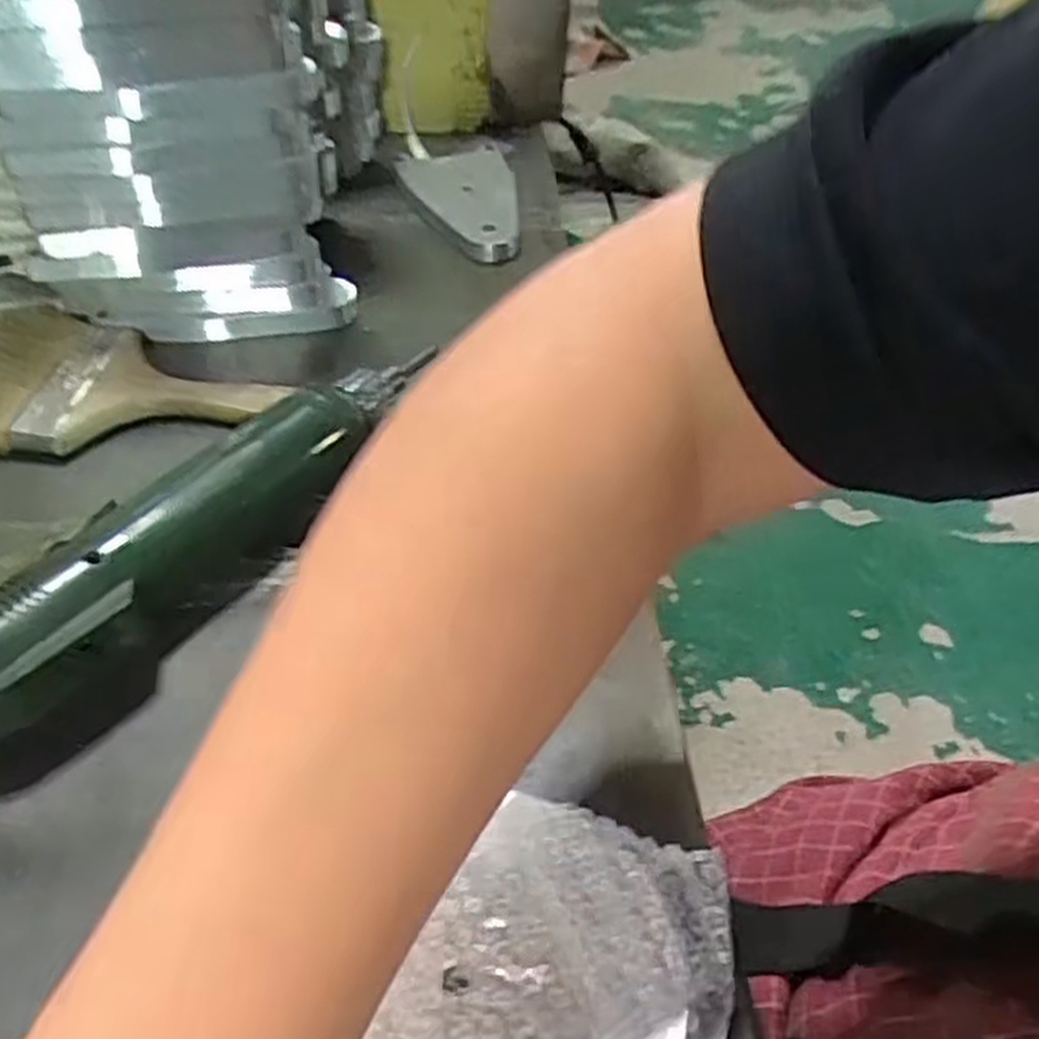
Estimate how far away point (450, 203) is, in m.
0.57
